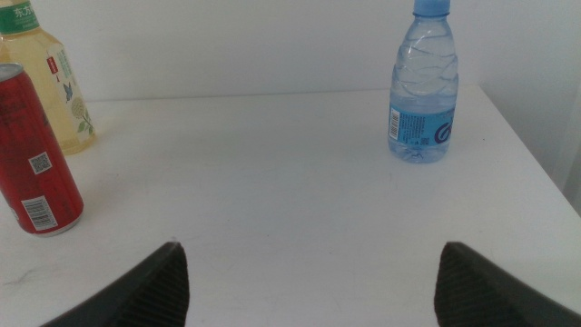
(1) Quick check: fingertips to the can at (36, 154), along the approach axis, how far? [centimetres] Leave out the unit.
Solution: 22.5
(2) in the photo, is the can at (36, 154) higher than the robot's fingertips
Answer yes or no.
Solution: yes
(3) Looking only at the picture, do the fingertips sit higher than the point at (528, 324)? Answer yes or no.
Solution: yes
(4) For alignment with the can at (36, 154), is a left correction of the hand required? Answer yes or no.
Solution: yes
